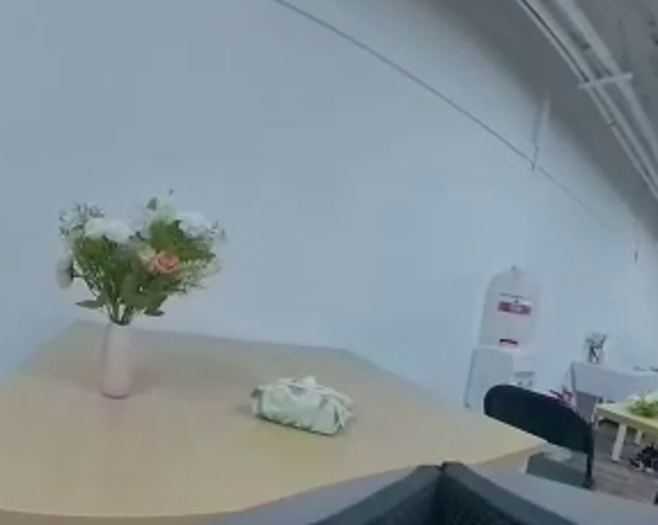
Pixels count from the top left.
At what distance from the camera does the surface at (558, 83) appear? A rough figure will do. 225cm.
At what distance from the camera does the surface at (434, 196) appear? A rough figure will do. 170cm.
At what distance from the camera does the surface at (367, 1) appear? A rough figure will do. 154cm.
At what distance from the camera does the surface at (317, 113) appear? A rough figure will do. 145cm.
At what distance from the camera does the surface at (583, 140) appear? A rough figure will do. 241cm.
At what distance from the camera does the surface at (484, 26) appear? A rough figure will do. 190cm.
